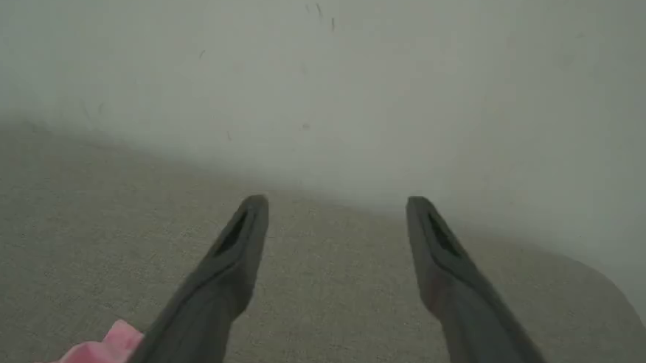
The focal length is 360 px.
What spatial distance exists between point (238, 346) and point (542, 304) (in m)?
0.291

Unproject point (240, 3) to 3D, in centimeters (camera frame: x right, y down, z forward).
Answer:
(-9.8, -21.2, 42.4)

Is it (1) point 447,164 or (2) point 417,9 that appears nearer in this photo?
(2) point 417,9

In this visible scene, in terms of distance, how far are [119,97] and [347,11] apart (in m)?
0.405

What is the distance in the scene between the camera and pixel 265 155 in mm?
575

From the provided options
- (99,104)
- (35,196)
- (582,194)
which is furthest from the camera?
(99,104)

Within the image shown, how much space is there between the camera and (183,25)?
46.9 centimetres

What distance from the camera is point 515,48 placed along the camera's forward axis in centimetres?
36.9

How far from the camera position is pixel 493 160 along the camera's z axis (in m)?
0.475

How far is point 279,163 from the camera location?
1.893ft

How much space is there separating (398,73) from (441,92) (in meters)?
0.057

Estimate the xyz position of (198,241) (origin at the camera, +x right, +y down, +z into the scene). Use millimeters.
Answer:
(-121, 58, 363)

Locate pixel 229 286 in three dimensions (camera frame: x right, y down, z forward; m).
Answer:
(-0.020, 0.023, 0.081)

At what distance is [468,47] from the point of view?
1.255ft

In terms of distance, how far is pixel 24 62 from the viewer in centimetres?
59.9

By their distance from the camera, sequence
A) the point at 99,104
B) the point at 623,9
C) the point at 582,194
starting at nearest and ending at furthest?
the point at 623,9 → the point at 582,194 → the point at 99,104

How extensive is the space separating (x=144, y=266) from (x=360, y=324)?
198 mm

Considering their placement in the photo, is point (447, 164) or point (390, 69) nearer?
point (390, 69)

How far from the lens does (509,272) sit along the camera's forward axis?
0.383 meters

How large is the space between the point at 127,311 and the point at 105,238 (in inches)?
3.40

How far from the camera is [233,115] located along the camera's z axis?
55.0 centimetres

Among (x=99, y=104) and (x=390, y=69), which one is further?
(x=99, y=104)

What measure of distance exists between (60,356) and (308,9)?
39.1cm
